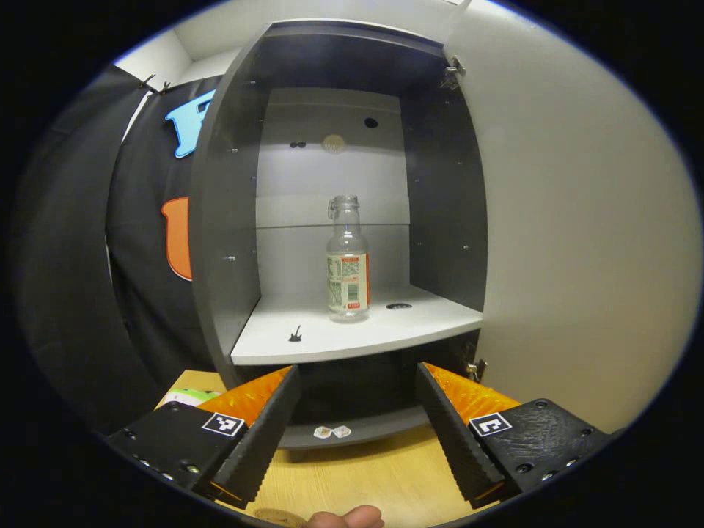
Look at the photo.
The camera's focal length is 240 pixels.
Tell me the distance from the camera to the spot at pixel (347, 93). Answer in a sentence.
From the viewpoint of this photo, the spot at pixel (347, 93) is 45.9 centimeters away.

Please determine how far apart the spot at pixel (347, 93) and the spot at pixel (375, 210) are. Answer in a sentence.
The straight-line distance between the spot at pixel (347, 93) and the spot at pixel (375, 210) is 38.0 centimeters.

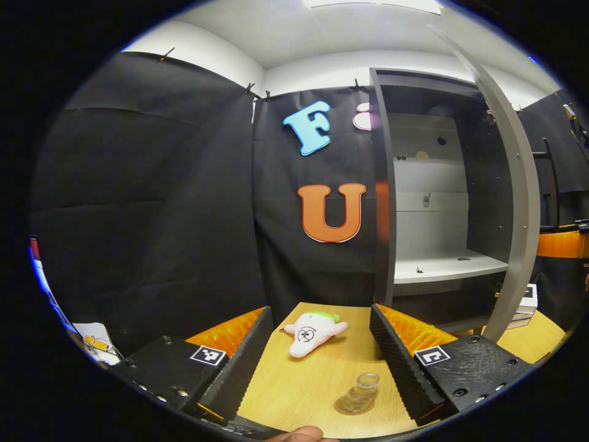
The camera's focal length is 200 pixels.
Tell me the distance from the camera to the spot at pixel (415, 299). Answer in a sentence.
From the viewpoint of this photo, the spot at pixel (415, 299) is 52.0 centimeters away.

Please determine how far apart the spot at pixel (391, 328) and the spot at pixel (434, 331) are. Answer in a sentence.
The straight-line distance between the spot at pixel (391, 328) and the spot at pixel (434, 331) is 2.9 centimeters.

